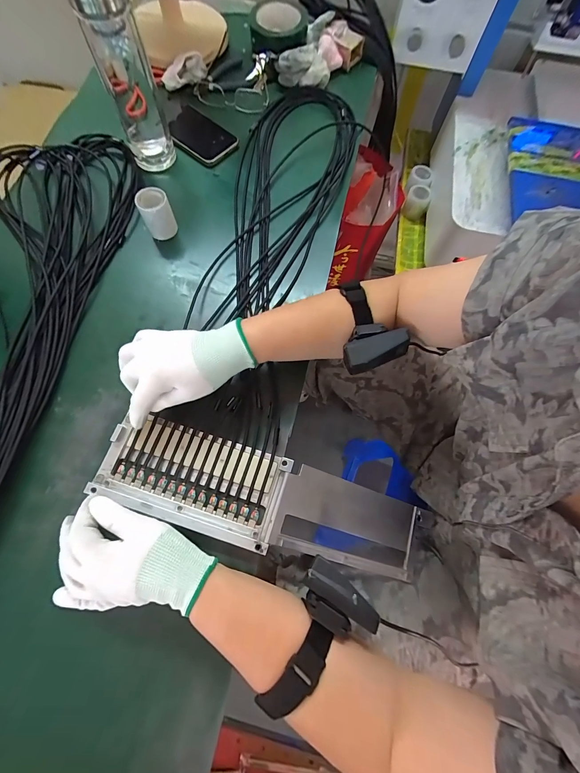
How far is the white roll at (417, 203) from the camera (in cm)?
71.0
